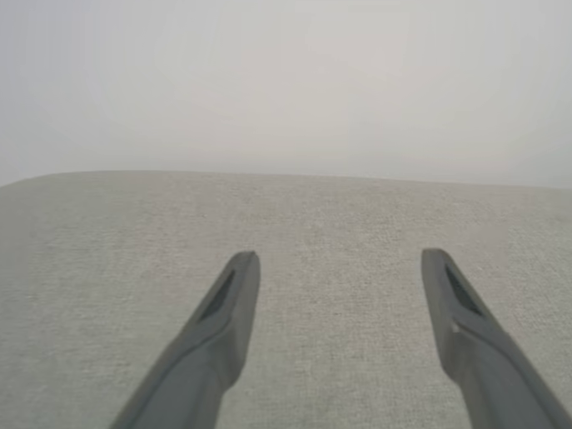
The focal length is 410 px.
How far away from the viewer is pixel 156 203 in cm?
39.7

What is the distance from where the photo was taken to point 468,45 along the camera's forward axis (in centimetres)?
51.9

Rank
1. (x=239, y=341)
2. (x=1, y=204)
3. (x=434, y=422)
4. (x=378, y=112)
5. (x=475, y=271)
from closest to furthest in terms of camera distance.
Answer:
1. (x=239, y=341)
2. (x=434, y=422)
3. (x=475, y=271)
4. (x=1, y=204)
5. (x=378, y=112)

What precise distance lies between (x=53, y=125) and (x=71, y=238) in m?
0.32

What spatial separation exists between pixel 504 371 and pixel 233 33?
0.53 metres

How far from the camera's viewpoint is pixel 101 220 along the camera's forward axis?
0.38 meters

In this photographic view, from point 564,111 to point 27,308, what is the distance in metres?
0.69

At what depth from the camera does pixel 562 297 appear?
0.908 feet

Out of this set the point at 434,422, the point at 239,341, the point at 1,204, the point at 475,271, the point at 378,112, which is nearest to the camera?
the point at 239,341

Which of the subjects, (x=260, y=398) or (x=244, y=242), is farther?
(x=244, y=242)

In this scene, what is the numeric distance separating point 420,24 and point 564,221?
30.9cm

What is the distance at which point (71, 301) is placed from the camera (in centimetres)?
29.2

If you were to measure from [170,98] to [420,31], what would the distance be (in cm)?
34.6

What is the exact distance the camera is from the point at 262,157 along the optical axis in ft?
2.02

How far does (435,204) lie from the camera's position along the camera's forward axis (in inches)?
15.42

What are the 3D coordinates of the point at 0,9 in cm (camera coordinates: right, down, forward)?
(-33.7, -24.4, 51.1)

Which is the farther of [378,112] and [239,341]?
[378,112]

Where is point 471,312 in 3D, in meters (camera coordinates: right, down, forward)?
(0.039, 0.021, 0.083)

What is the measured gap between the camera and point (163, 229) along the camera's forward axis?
14.03 inches

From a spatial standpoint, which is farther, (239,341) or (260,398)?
(260,398)

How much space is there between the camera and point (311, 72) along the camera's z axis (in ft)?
1.79

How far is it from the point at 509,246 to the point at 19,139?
637 mm

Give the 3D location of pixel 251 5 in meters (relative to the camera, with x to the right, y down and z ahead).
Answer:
(-0.043, -0.257, 0.499)
